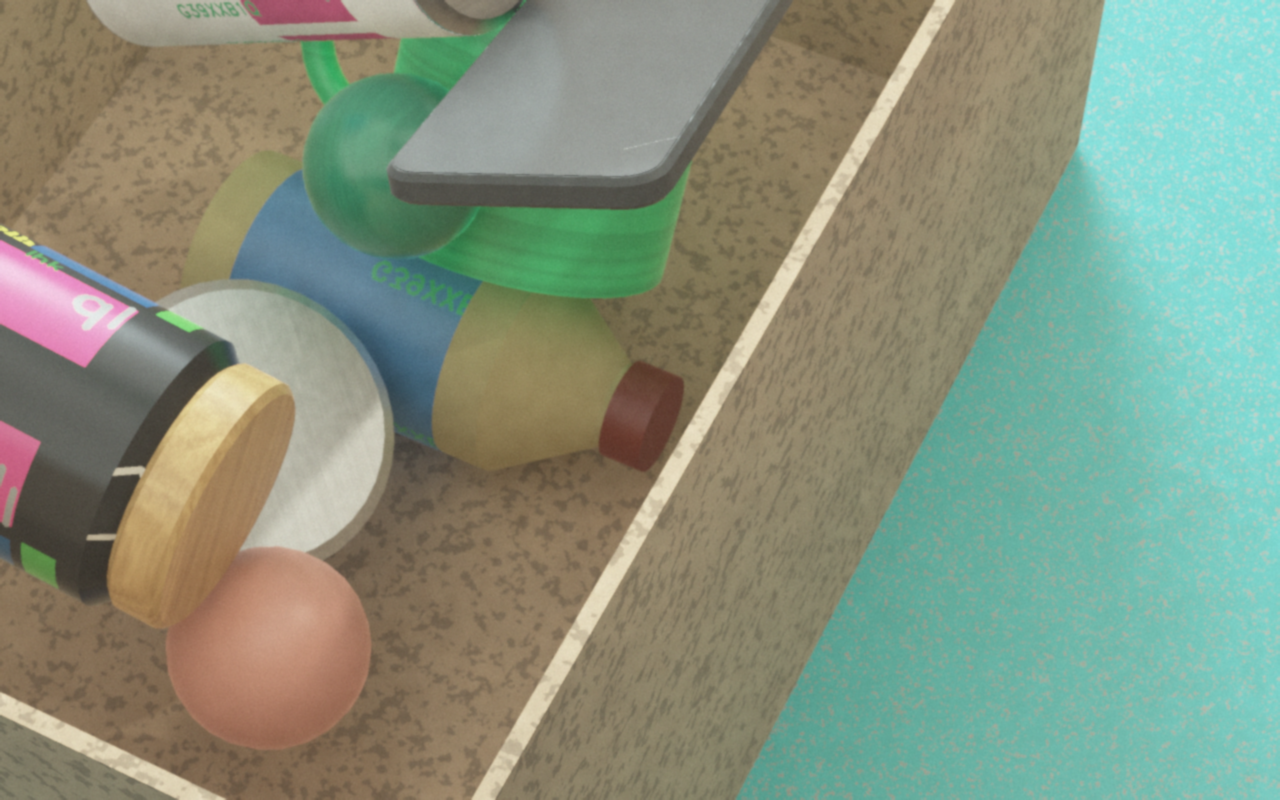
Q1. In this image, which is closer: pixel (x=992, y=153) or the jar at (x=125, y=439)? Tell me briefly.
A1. Closer: the jar at (x=125, y=439)

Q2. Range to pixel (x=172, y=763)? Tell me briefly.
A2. Looks like 76.4 centimetres.

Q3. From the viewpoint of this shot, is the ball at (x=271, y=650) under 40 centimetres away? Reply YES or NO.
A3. NO

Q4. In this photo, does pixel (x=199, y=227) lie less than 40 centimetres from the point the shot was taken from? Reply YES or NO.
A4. NO

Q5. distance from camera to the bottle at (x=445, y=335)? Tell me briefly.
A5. That's 76.9 centimetres.

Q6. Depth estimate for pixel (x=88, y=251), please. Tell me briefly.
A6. 86.3 centimetres from the camera.

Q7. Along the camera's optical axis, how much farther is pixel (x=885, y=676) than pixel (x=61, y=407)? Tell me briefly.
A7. Approximately 13.9 centimetres.

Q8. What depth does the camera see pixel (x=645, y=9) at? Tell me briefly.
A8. Approximately 67.9 centimetres.

